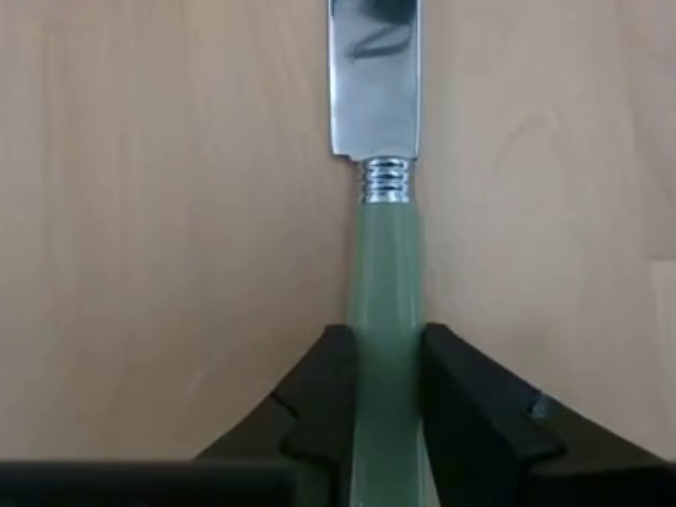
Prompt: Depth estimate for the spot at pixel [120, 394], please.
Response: It's roughly 9.7 cm from the lens.

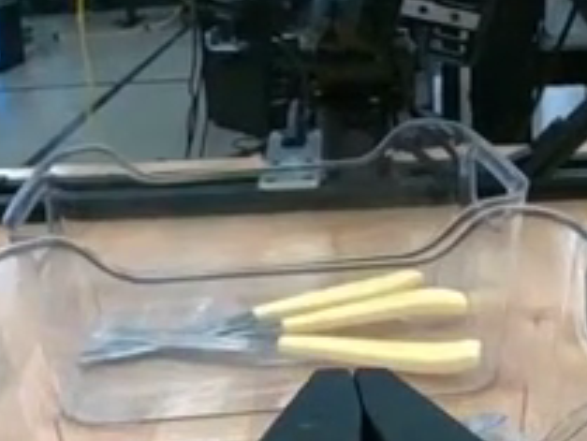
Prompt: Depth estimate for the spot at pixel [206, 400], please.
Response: It's roughly 46.7 cm from the lens.

